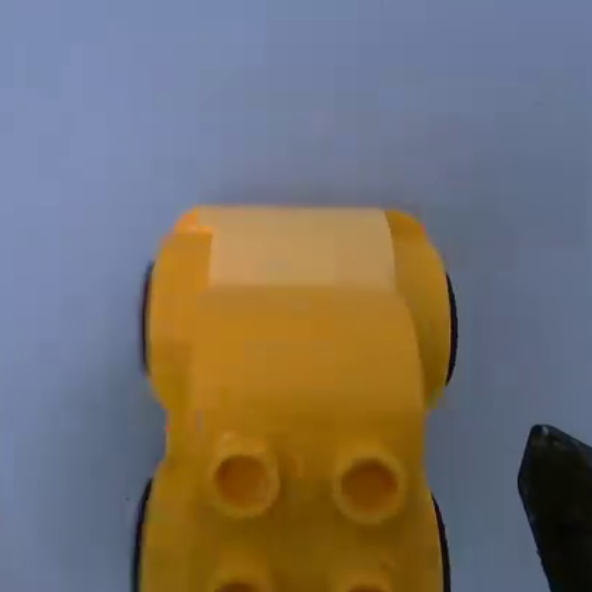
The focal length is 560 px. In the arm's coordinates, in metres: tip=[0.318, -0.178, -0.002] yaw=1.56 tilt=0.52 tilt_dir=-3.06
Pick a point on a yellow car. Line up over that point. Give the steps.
Yellow car: pixel (315, 519)
Spot straight below the gripper: (248, 460)
Error right in the picture ≈ 0.010 m
Error up in the picture ≈ -0.003 m
Picture right, in the arm's axes = (cos(yaw), sin(yaw)) = (cos(1.56), sin(1.56)) = (0.011, 1.000)
Picture up, in the arm's axes = (-sin(yaw), cos(yaw)) = (-1.000, 0.011)
Move = error right × picture right + error up × picture up = 0.010 × (0.011, 1.000) + (-0.003) × (-1.000, 0.011) = (0.003, 0.010) m
New position = tip + move = (0.318, -0.178) + (0.003, 0.010) = (0.321, -0.168) m
Distance to move = √(0.003² + 0.010²) = 0.010 m
Already lined up (within 0.02 m)? 0.010 < 0.02, so yes
